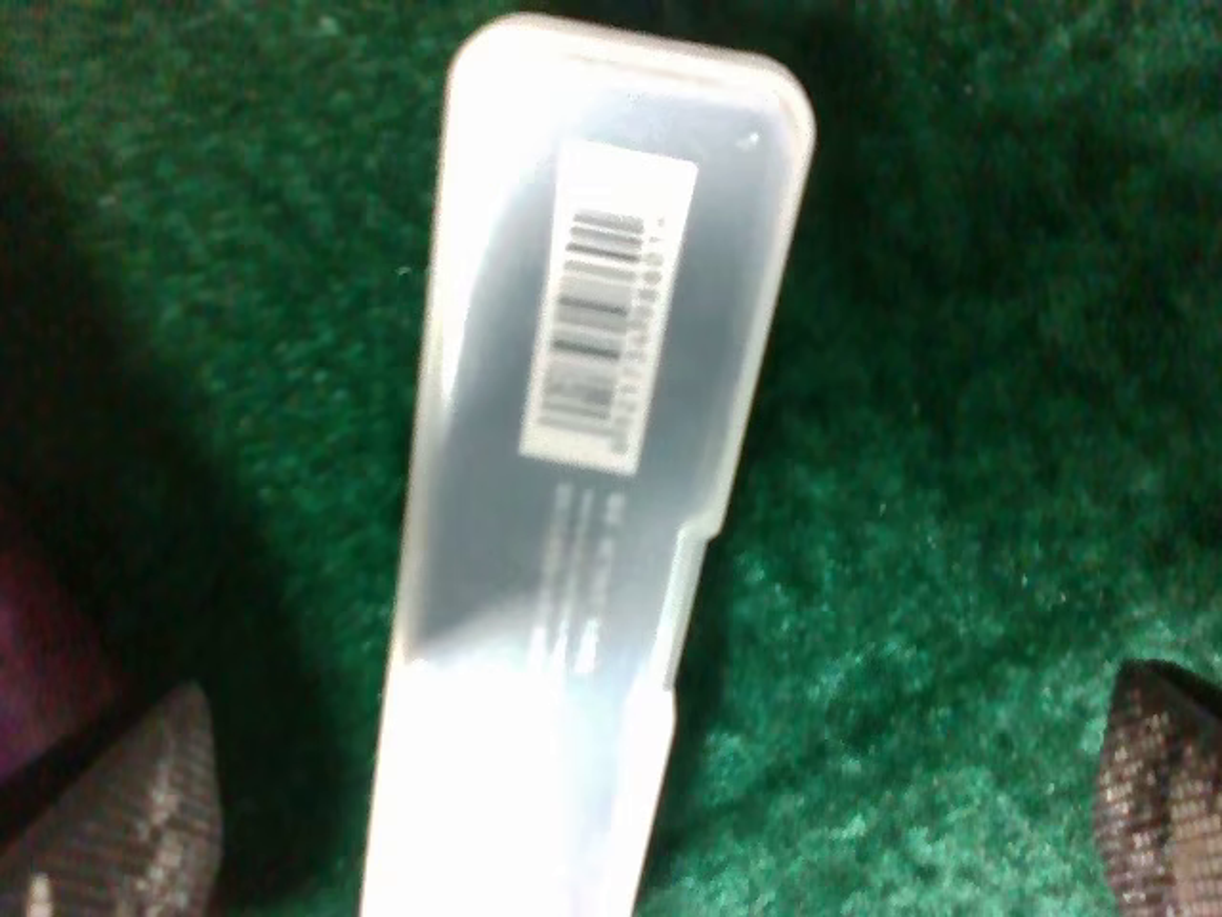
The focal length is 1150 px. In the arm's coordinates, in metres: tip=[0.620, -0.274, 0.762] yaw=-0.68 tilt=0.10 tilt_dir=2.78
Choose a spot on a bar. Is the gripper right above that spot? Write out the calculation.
Bar: at (583, 476)
Going straight down, the gripper lands at: (660, 658)
Error right in the picture ≈ -0.009 m
Error up in the picture ≈ 0.025 m
Picture right, in the arm's axes = (cos(yaw), sin(yaw)) = (cos(-0.68), sin(-0.68)) = (0.778, -0.629)
Picture up, in the arm's axes = (-sin(yaw), cos(yaw)) = (0.629, 0.778)
Move = error right × picture right + error up × picture up = -0.009 × (0.778, -0.629) + 0.025 × (0.629, 0.778) = (0.009, 0.025) m
Goal = tip + move = (0.620, -0.274) + (0.009, 0.025) = (0.629, -0.249) m
Length of the move = √(0.009² + 0.025²) = 0.027 m
Lined up (within 0.02 m)? 0.027 ≥ 0.02, so no
